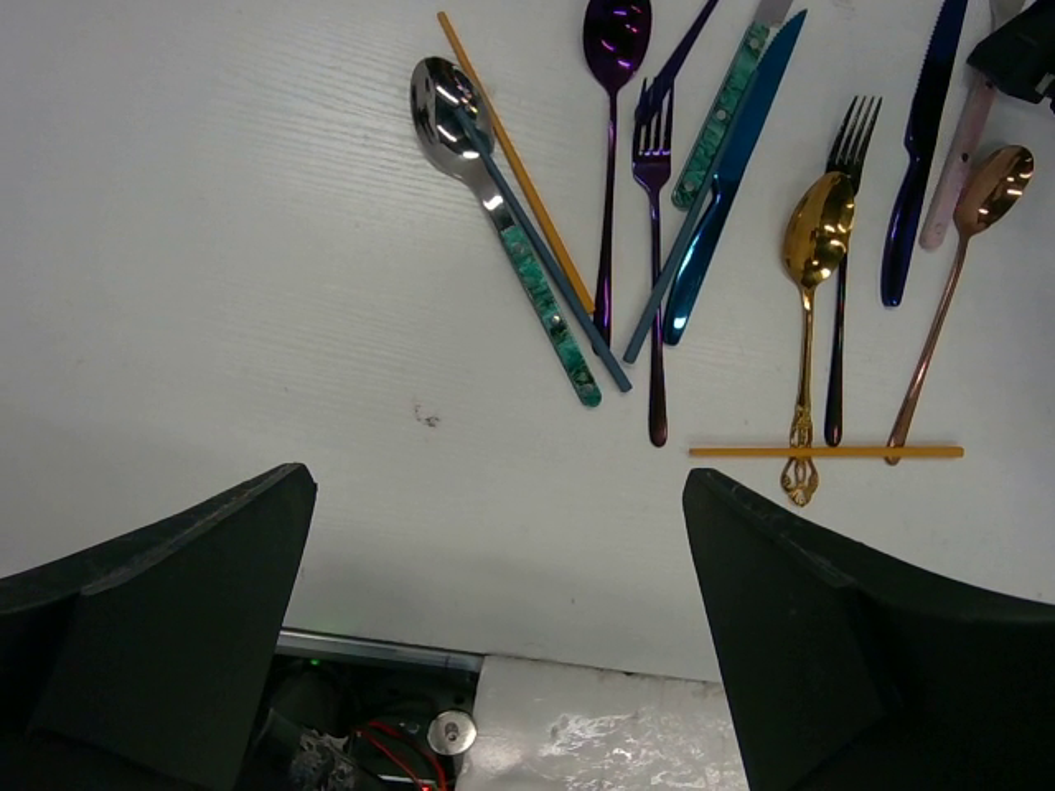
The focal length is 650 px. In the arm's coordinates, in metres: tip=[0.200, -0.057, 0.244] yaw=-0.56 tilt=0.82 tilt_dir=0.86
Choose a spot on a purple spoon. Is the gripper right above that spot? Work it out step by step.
Purple spoon: pixel (617, 28)
Going straight down, the gripper lands at: (451, 405)
Gap right in the image ≈ 0.089 m
Gap up in the image ≈ 0.207 m
Image right, in the arm's axes = (cos(yaw), sin(yaw)) = (cos(-0.56), sin(-0.56)) = (0.847, -0.531)
Image up, in the arm's axes = (-sin(yaw), cos(yaw)) = (0.531, 0.847)
Move = gap right · image right + gap up · image up = 0.089 · (0.847, -0.531) + 0.207 · (0.531, 0.847) = (0.185, 0.128) m
Target = tip + move = (0.200, -0.057) + (0.185, 0.128) = (0.385, 0.071) m
Length of the move = √(0.185² + 0.128²) = 0.225 m
Lined up (within 0.02 m)? 0.225 ≥ 0.02, so no
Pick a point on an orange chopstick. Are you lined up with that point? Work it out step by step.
Orange chopstick: pixel (551, 234)
Going straight down, the gripper lands at: (451, 405)
Gap right in the image ≈ 0.057 m
Gap up in the image ≈ 0.099 m
Image right, in the arm's axes = (cos(yaw), sin(yaw)) = (cos(-0.56), sin(-0.56)) = (0.847, -0.531)
Image up, in the arm's axes = (-sin(yaw), cos(yaw)) = (0.531, 0.847)
Move = gap right · image right + gap up · image up = 0.057 · (0.847, -0.531) + 0.099 · (0.531, 0.847) = (0.101, 0.054) m
Target = tip + move = (0.200, -0.057) + (0.101, 0.054) = (0.301, -0.003) m
Length of the move = √(0.101² + 0.054²) = 0.115 m
Lined up (within 0.02 m)? 0.115 ≥ 0.02, so no
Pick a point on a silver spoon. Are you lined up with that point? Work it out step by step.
Silver spoon: pixel (437, 99)
Going straight down, the gripper lands at: (451, 405)
Gap right in the image ≈ -0.008 m
Gap up in the image ≈ 0.162 m
Image right, in the arm's axes = (cos(yaw), sin(yaw)) = (cos(-0.56), sin(-0.56)) = (0.847, -0.531)
Image up, in the arm's axes = (-sin(yaw), cos(yaw)) = (0.531, 0.847)
Move = gap right · image right + gap up · image up = -0.008 · (0.847, -0.531) + 0.162 · (0.531, 0.847) = (0.079, 0.141) m
Target = tip + move = (0.200, -0.057) + (0.079, 0.141) = (0.279, 0.084) m
Length of the move = √(0.079² + 0.141²) = 0.162 m
Lined up (within 0.02 m)? 0.162 ≥ 0.02, so no
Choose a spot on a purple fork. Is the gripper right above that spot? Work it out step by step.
Purple fork: pixel (653, 131)
Going straight down, the gripper lands at: (451, 405)
Gap right in the image ≈ 0.117 m
Gap up in the image ≈ 0.161 m
Image right, in the arm's axes = (cos(yaw), sin(yaw)) = (cos(-0.56), sin(-0.56)) = (0.847, -0.531)
Image up, in the arm's axes = (-sin(yaw), cos(yaw)) = (0.531, 0.847)
Move = gap right · image right + gap up · image up = 0.117 · (0.847, -0.531) + 0.161 · (0.531, 0.847) = (0.185, 0.074) m
Target = tip + move = (0.200, -0.057) + (0.185, 0.074) = (0.385, 0.017) m
Length of the move = √(0.185² + 0.074²) = 0.199 m
Lined up (within 0.02 m)? 0.199 ≥ 0.02, so no
